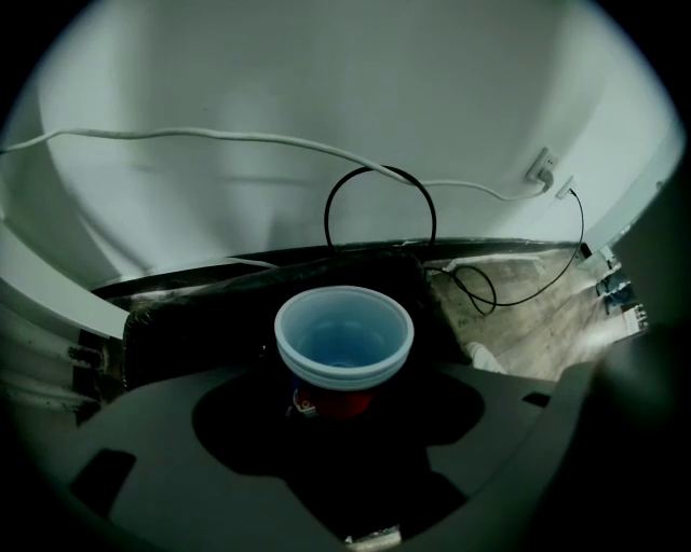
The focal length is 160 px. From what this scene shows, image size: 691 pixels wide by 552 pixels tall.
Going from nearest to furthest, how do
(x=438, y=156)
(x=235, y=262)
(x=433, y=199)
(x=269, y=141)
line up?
1. (x=269, y=141)
2. (x=438, y=156)
3. (x=433, y=199)
4. (x=235, y=262)

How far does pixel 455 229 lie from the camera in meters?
0.373

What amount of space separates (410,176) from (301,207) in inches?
7.16

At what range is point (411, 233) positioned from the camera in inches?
14.68

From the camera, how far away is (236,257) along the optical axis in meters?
0.337

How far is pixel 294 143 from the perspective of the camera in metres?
0.119

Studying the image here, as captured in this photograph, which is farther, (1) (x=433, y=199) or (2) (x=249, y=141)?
(1) (x=433, y=199)

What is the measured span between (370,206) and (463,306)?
1.317 ft

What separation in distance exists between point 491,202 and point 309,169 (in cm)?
41.3

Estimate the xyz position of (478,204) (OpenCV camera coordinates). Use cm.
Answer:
(31.0, -17.3, 30.0)

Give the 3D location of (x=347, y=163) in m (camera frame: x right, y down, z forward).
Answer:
(0.001, -0.167, 0.209)

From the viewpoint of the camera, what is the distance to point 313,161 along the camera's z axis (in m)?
0.197

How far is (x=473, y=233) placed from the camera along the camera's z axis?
0.399m

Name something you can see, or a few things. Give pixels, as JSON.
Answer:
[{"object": "paper cup", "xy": [342, 339]}, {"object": "dim trash bin", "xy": [206, 319]}]

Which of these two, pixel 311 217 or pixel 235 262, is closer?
pixel 311 217

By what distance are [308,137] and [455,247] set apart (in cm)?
46.4

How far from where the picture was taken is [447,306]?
16.61 inches

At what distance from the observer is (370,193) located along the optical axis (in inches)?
10.36
